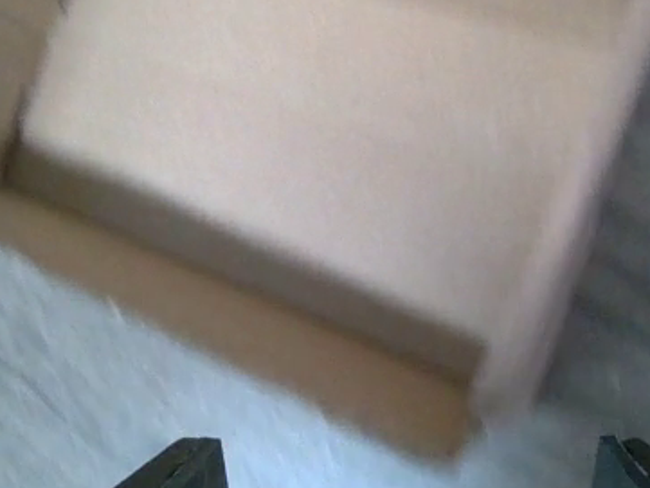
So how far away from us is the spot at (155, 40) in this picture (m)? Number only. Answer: 0.214
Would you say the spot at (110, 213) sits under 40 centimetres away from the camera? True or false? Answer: true
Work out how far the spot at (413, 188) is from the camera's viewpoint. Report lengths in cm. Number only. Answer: 17.4
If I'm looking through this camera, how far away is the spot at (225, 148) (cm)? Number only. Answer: 19.8
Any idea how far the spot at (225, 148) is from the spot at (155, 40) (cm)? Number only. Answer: 4.5
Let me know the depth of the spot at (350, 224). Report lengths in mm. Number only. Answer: 179
